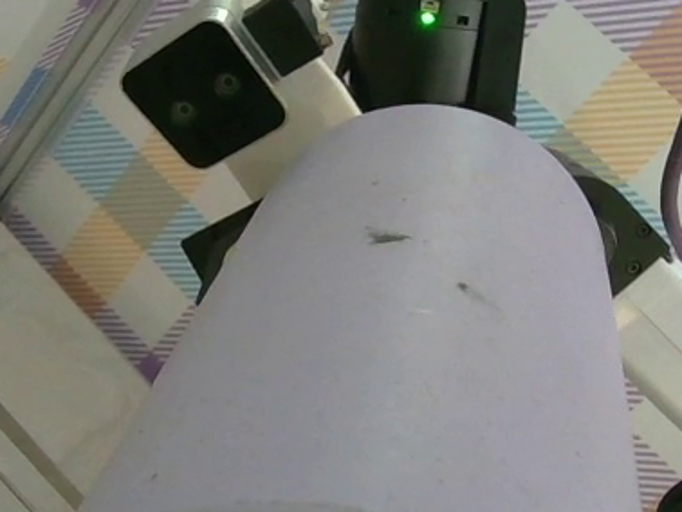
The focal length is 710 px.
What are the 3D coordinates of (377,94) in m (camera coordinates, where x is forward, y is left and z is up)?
(0.298, -0.015, 0.066)

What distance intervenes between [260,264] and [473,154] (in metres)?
0.046

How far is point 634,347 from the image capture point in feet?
1.080

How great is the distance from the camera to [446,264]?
0.309ft

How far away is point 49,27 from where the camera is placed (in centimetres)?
81.4

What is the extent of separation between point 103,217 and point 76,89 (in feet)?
0.514

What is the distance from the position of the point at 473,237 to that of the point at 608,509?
43mm

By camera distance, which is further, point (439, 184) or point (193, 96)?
point (193, 96)

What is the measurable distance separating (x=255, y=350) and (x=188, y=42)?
158mm

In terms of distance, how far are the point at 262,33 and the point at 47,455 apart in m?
0.524

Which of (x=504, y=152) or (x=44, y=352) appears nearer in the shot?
(x=504, y=152)

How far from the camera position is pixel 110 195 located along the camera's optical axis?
89.5 centimetres

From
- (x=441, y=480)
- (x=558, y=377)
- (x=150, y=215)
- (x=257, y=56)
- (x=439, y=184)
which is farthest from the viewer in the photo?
(x=150, y=215)

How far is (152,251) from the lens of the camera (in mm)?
885

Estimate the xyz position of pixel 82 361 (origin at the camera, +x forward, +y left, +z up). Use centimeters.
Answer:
(75.5, 27.8, -11.4)

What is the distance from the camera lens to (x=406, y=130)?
13.3 cm

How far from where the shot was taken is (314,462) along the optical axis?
6.3cm

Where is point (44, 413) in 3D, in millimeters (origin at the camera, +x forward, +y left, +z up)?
(656, 279, -148)

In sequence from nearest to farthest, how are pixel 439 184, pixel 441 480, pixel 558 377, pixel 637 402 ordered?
pixel 441 480, pixel 558 377, pixel 439 184, pixel 637 402

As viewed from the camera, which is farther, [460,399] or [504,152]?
[504,152]

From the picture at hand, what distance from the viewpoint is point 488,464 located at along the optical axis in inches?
2.58

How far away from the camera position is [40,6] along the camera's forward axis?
779 mm

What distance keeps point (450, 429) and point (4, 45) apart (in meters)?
0.837
